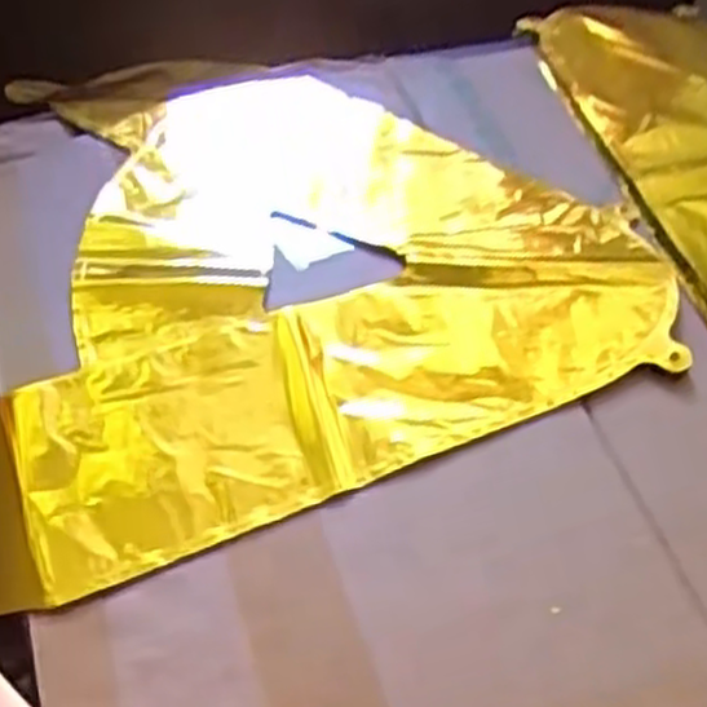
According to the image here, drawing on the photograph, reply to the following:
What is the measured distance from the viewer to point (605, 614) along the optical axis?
1.291 feet

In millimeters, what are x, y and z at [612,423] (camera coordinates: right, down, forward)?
(114, 32, 462)

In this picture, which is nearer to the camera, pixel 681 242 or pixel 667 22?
pixel 681 242

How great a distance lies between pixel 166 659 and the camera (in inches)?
14.35

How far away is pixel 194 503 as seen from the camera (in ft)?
1.35

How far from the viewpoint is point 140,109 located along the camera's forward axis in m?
0.61

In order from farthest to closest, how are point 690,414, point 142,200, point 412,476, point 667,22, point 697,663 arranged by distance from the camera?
point 667,22 > point 142,200 > point 690,414 > point 412,476 > point 697,663

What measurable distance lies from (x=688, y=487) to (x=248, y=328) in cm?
20.7

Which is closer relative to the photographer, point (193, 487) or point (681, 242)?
point (193, 487)

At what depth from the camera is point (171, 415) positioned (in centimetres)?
44.0

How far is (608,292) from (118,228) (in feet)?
0.82

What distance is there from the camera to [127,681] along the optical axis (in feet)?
1.16

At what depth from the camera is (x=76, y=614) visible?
37.3 cm

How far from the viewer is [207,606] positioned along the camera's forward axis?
0.38 m

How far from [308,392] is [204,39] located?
430 millimetres

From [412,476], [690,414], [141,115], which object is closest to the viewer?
[412,476]

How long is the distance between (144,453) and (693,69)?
0.45 metres

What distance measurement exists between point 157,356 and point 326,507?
4.48 inches

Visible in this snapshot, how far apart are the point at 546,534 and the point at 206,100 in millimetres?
346

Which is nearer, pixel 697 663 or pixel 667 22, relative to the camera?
pixel 697 663

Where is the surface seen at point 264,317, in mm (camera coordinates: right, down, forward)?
(-43, -17, 487)

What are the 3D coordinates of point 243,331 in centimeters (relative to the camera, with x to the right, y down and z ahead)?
(-5.2, -1.0, 47.9)

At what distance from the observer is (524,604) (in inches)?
15.44
